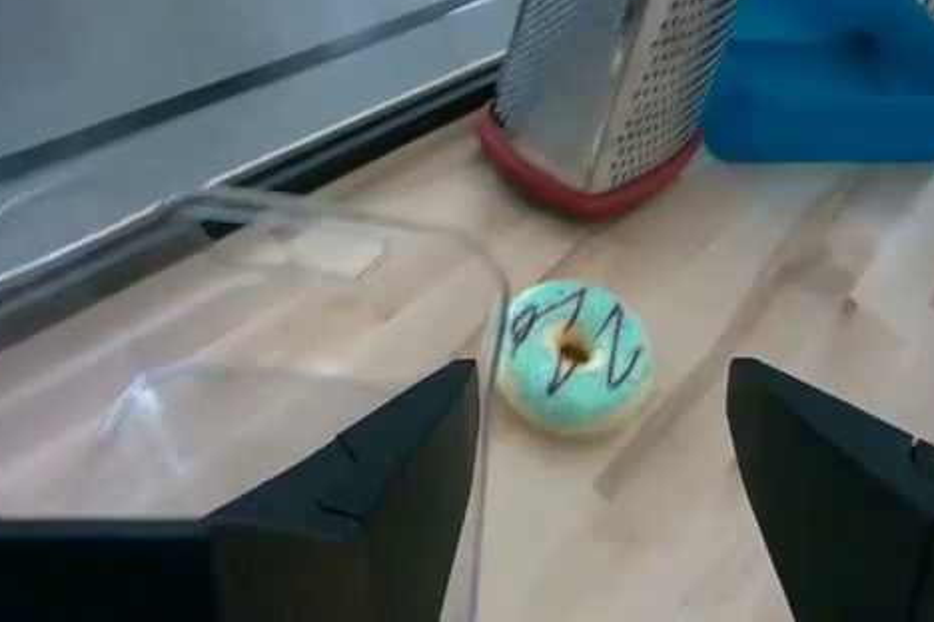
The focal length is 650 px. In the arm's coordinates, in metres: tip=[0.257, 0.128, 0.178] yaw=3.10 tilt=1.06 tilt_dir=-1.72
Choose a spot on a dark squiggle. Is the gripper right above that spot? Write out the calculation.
Dark squiggle: at (567, 373)
Where the gripper would land: below the image
Error right in the image ≈ 0.030 m
Error up in the image ≈ 0.100 m
Image right, in the arm's axes = (cos(yaw), sin(yaw)) = (cos(3.10), sin(3.10)) = (-0.999, 0.042)
Image up, in the arm's axes = (-sin(yaw), cos(yaw)) = (-0.042, -0.999)
Move = error right · image right + error up · image up = 0.030 · (-0.999, 0.042) + 0.100 · (-0.042, -0.999) = (-0.034, -0.099) m
Target = tip + move = (0.257, 0.128) + (-0.034, -0.099) = (0.223, 0.029) m
Length of the move = √((-0.034)² + (-0.099)²) = 0.105 m
Lined up (within 0.02 m)? 0.105 ≥ 0.02, so no
